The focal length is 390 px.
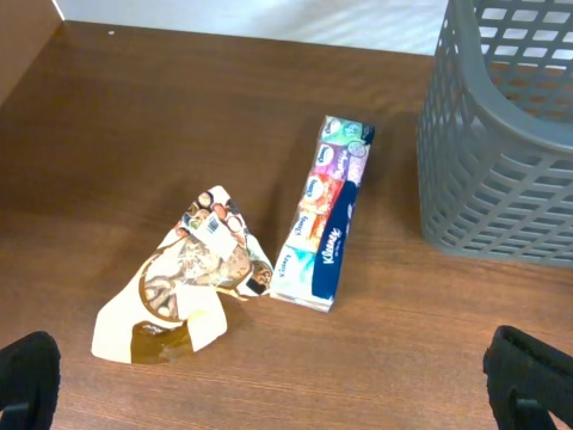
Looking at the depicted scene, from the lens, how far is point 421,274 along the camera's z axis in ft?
1.621

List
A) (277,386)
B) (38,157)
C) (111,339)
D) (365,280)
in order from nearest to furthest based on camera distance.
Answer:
(111,339) → (277,386) → (365,280) → (38,157)

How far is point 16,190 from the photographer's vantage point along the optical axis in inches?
22.07

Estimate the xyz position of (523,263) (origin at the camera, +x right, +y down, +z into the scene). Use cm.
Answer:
(30.8, 6.3, 49.8)

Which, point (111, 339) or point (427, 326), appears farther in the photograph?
point (427, 326)

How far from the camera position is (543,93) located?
52.0 cm

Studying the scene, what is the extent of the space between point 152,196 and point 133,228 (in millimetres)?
54

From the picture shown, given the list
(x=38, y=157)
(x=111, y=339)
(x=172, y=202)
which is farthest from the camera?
(x=38, y=157)

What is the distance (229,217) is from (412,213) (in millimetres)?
253

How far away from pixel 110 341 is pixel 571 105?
670 mm

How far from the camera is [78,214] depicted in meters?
0.541

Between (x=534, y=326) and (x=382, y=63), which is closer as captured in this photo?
(x=534, y=326)

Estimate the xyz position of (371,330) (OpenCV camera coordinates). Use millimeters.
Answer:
(102, 137, 460)

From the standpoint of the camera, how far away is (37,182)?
56.7 cm

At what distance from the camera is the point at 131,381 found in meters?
0.435

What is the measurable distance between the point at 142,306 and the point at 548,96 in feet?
1.932

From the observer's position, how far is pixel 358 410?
41.9cm

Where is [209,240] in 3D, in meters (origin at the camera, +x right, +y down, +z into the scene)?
(-0.088, 0.029, 0.445)

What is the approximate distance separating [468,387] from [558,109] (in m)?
0.409

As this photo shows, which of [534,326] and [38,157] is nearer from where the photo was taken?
[534,326]

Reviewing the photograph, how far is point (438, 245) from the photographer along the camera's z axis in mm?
493

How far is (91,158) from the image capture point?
0.588 meters

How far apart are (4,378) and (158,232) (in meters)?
0.465
